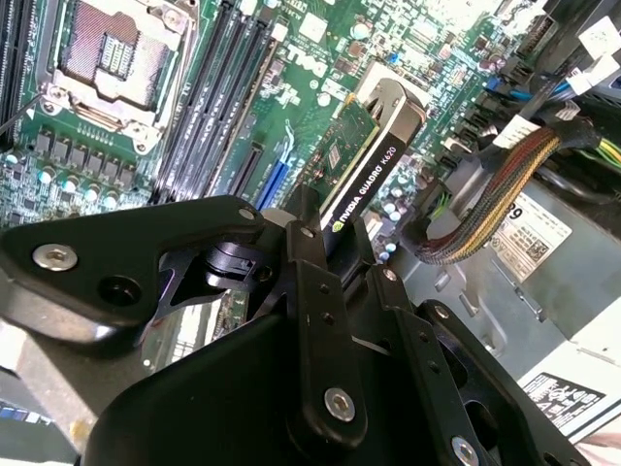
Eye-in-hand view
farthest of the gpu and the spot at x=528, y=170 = the spot at x=528, y=170
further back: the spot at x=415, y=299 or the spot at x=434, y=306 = the spot at x=415, y=299
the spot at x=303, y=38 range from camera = 0.228 m
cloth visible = false
